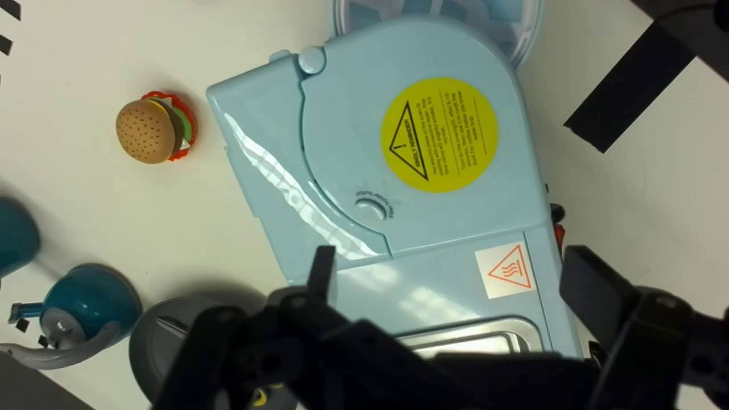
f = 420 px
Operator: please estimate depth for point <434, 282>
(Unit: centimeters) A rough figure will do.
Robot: 27
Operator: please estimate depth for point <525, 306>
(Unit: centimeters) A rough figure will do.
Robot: 27
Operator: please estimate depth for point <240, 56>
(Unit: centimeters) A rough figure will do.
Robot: 45
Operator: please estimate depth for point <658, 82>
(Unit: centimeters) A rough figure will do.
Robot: 39
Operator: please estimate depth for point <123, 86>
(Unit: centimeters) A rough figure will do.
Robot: 49
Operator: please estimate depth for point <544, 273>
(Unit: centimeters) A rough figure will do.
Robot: 26
